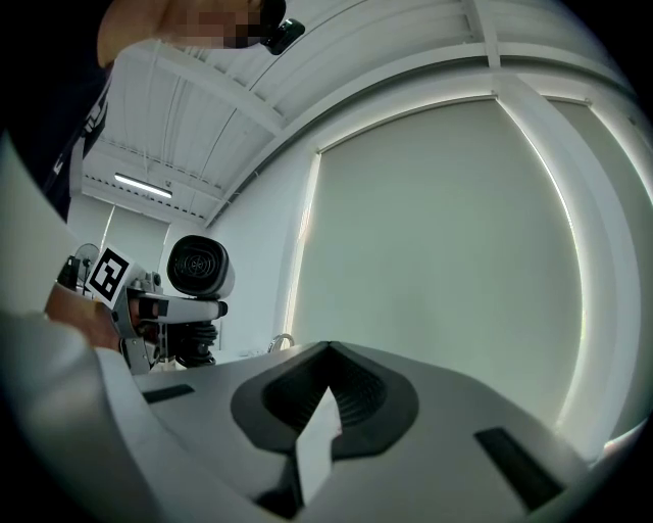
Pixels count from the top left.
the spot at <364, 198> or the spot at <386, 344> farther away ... the spot at <364, 198>
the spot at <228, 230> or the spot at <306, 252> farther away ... the spot at <228, 230>
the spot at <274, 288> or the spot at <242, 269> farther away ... the spot at <242, 269>
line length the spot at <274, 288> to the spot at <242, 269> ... 67 cm
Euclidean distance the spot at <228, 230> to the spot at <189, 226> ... 232 cm
